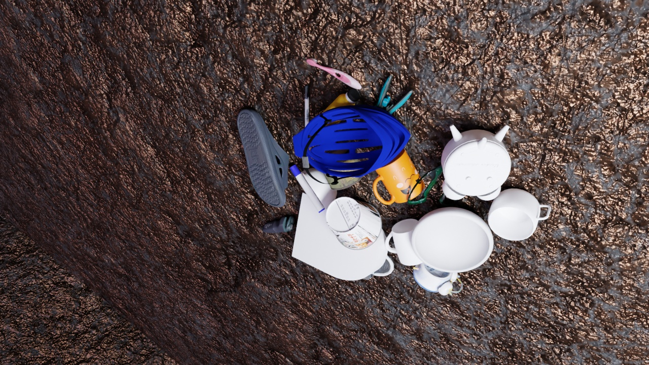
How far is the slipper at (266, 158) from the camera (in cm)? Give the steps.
Opposite edges: (255, 110), (279, 207)
True size across the line of sight ≈ 26.1 cm
Size in pixels = √((279 - 255)² + (207 - 110)²) = 100 px
Focal length ≈ 470 px
Distance = focal length · true size / size in pixels = 470 · 26.1 / 100 = 122.7 cm
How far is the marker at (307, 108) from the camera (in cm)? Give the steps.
Opposite edges: (306, 85), (307, 125)
True size across the line of sight ≈ 9.5 cm
Size in pixels = √((307 - 306)² + (125 - 85)²) = 40 px
Distance = focal length · true size / size in pixels = 470 · 9.5 / 40 = 111.6 cm
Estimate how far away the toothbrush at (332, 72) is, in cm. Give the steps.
Opposite edges: (307, 58), (361, 87)
True size across the line of sight ≈ 13.1 cm
Size in pixels = √((361 - 307)² + (87 - 58)²) = 61 px
Distance = focal length · true size / size in pixels = 470 · 13.1 / 61 = 100.9 cm
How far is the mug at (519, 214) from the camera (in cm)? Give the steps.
Opposite edges: (492, 201), (536, 228)
True size across the line of sight ≈ 10.5 cm
Size in pixels = √((536 - 492)² + (228 - 201)²) = 52 px
Distance = focal length · true size / size in pixels = 470 · 10.5 / 52 = 94.9 cm
